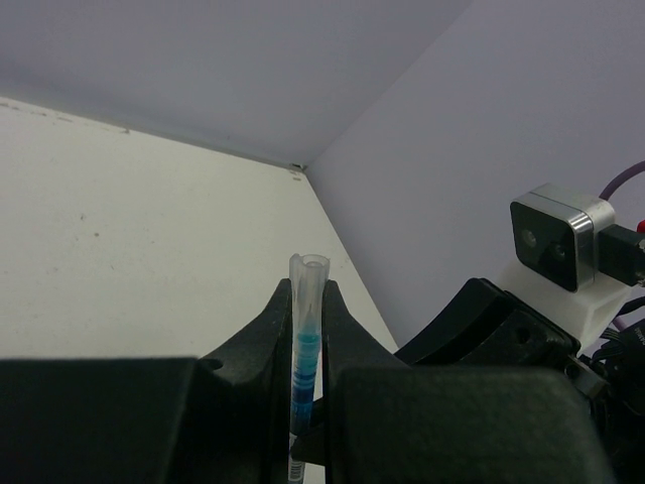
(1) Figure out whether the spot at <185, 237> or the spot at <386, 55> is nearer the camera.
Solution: the spot at <185, 237>
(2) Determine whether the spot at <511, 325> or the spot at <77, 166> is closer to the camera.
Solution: the spot at <511, 325>
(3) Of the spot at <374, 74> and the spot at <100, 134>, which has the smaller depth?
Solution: the spot at <100, 134>
